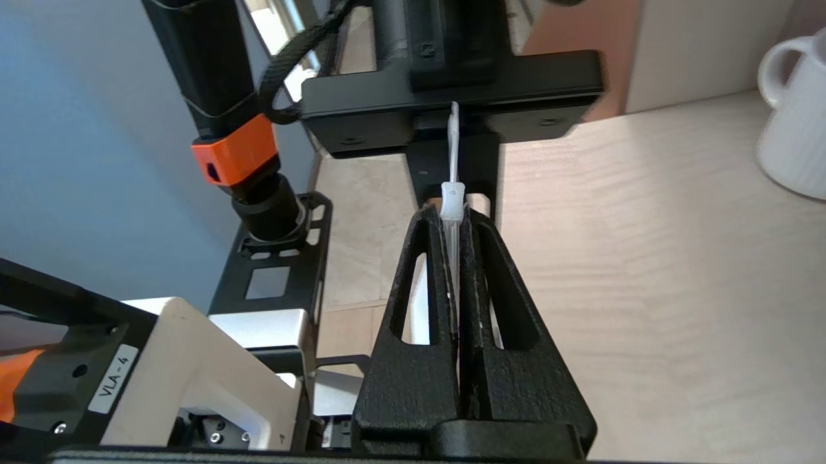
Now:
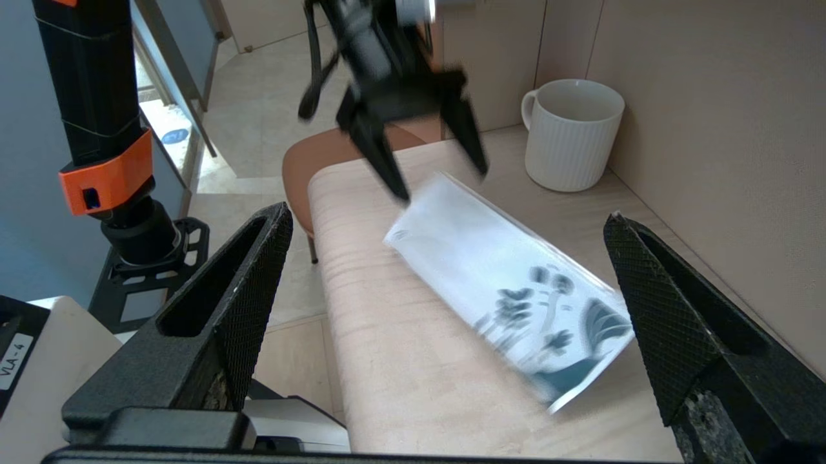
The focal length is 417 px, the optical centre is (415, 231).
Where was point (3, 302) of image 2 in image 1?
[111, 307]
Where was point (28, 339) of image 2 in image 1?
[133, 351]
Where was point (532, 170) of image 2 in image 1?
[771, 164]
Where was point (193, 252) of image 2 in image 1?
[316, 231]
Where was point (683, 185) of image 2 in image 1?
out of view
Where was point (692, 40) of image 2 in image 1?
out of view
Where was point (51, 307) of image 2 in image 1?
[160, 311]
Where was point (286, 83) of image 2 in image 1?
hidden
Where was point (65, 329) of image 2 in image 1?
[174, 337]
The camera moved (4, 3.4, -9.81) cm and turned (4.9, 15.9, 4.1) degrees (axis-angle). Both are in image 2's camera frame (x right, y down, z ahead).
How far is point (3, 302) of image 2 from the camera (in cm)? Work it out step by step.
Same point in image 1: (111, 307)
Lens distortion: small
With the camera's turn undone = (111, 307) rotated by (-4.9, -15.9, -4.1) degrees = (-121, 409)
Parallax in x = -121 − 3 = -124 px
Pixels from centre = -121 − 415 = -536 px
Depth = (focal length × move right − pixels from centre × move ahead) / parallax = (417 × 4 − (-536) × (-9.81)) / (-124) = (1668 − 5258.16) / (-124) = -3590.16 / (-124) = 29.0 cm
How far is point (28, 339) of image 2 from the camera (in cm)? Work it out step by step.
Same point in image 1: (133, 351)
Lens distortion: small
With the camera's turn undone = (133, 351) rotated by (-4.9, -15.9, -4.1) degrees = (-83, 464)
Parallax in y = 464 − 339 = 125 px
Pixels from centre = 464 − 231 = 233 px
Depth = (focal length × move down − pixels from centre × move ahead) / parallax = (417 × 3.4 − 233 × (-9.81)) / 125 = (1417.8 − (-2285.73)) / 125 = 3703.53 / 125 = 29.6 cm
